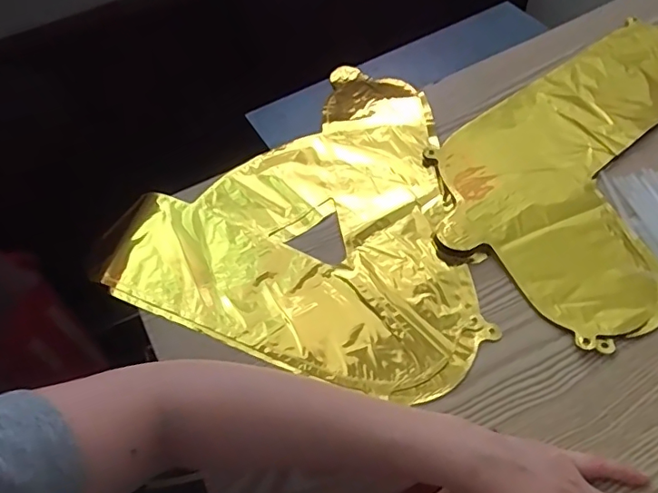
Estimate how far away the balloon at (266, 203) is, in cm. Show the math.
Opposite edges: (99, 279), (473, 279)
Actual size ≈ 36.9 cm
Apparent size = 473 − 99 = 374 px
Focal length ≈ 540 px
Depth = focal length × actual size ÷ apparent size = 540 × 36.9 ÷ 374 = 53.3 cm
